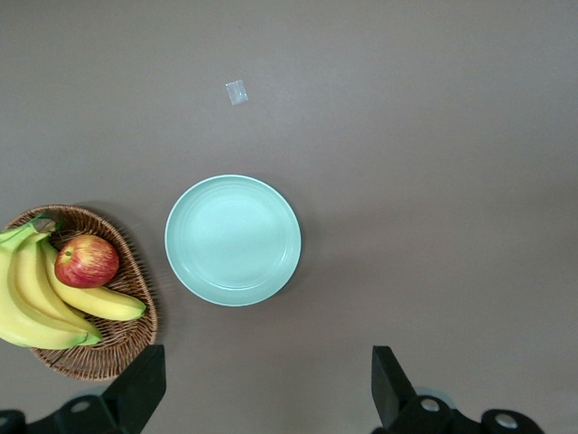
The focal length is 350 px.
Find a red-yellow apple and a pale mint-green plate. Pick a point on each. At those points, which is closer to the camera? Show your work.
Red-yellow apple: at (87, 262), depth ≈ 45.9 cm
Pale mint-green plate: at (231, 232), depth ≈ 53.0 cm
Depths: 45.9 < 53.0
Closer: red-yellow apple
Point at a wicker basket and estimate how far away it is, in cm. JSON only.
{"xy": [99, 362], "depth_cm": 54.7}
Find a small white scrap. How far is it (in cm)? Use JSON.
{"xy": [237, 94], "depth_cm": 49.6}
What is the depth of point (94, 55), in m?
0.483
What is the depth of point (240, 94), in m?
0.496
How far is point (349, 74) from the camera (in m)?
0.493
